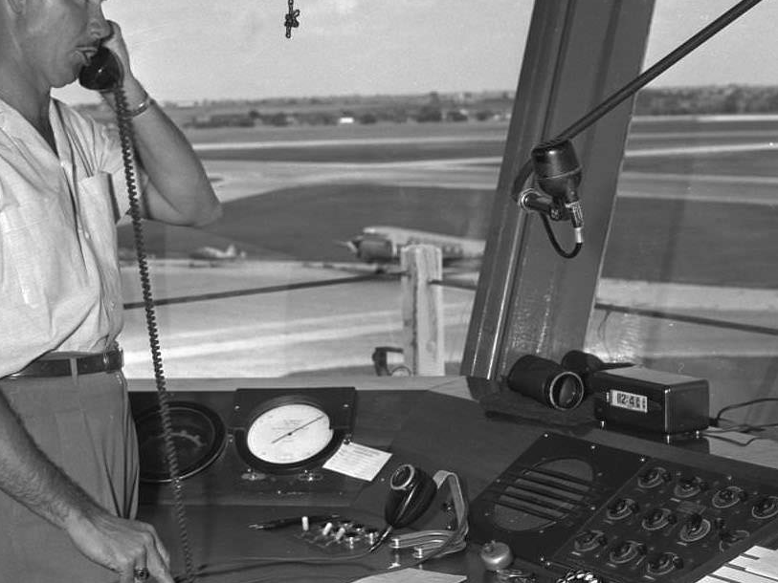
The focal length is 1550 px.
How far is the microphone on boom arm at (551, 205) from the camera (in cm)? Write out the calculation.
Edges: (559, 140), (564, 258)
Real size ≈ 17.0 cm
Size in pixels = √((564 - 559)² + (258 - 140)²) = 118 px
Distance = focal length × real size / size in pixels = 1550 × 17.0 / 118 = 223.3 cm
